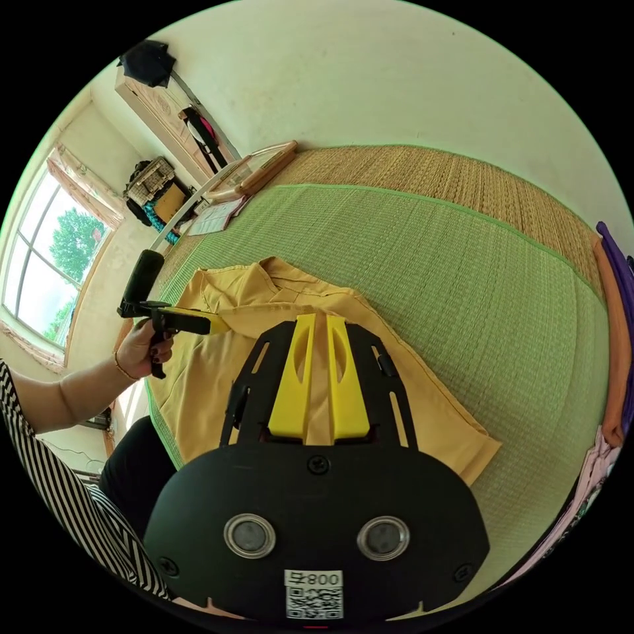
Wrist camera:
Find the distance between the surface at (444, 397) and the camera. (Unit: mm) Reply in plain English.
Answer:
The range from the camera to the surface at (444, 397) is 153 mm.
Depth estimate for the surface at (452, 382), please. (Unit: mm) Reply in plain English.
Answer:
Relative to the camera, the surface at (452, 382) sits at a depth of 161 mm.
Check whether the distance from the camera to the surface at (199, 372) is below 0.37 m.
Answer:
yep
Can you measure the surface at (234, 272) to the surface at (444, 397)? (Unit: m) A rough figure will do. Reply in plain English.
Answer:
The surface at (444, 397) lies at a distance from the surface at (234, 272) of about 0.39 m.
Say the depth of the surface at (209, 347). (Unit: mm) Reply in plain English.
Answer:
Seen from the camera, the surface at (209, 347) lies at a depth of 290 mm.
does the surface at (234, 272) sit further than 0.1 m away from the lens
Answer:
yep
